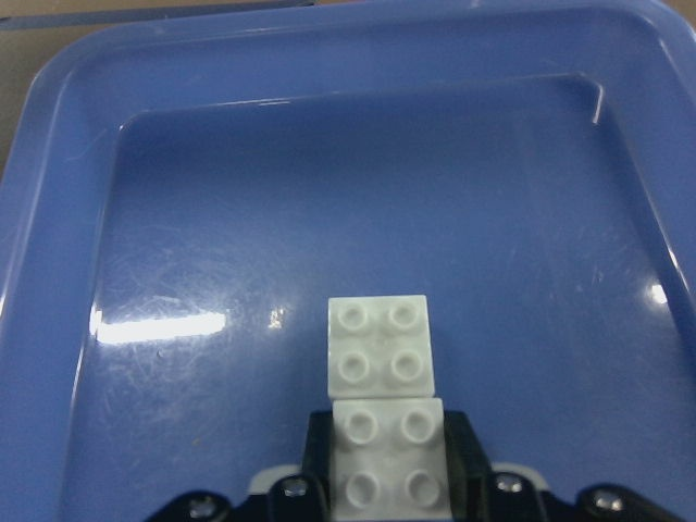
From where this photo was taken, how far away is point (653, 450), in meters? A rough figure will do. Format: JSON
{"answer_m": 0.16}
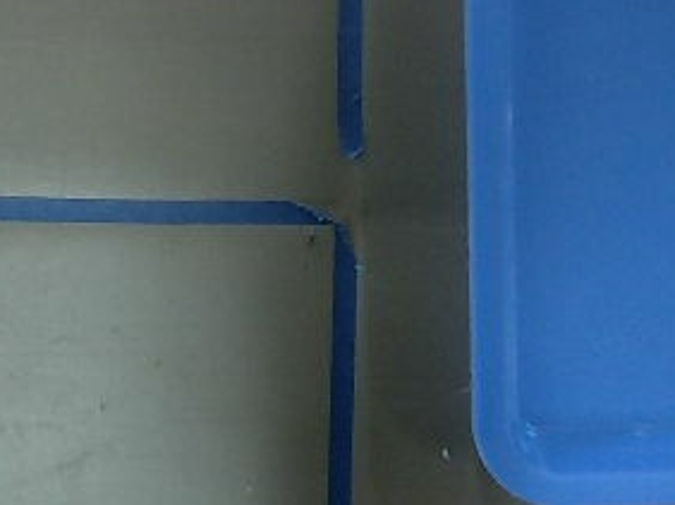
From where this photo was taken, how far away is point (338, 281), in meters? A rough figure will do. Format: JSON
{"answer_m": 0.47}
